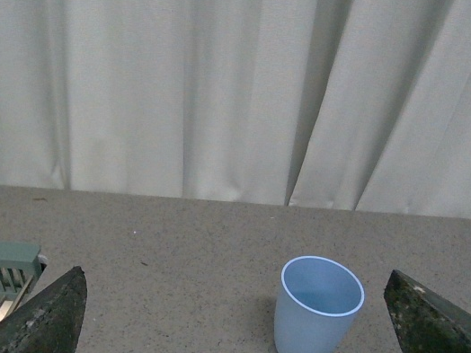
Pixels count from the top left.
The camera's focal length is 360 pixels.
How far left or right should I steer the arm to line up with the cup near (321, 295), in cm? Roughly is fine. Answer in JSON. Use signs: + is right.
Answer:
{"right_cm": 12}
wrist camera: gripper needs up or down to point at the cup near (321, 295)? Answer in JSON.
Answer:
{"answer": "down"}
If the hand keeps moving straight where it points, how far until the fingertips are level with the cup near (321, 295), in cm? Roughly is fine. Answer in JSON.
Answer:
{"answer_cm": 22}
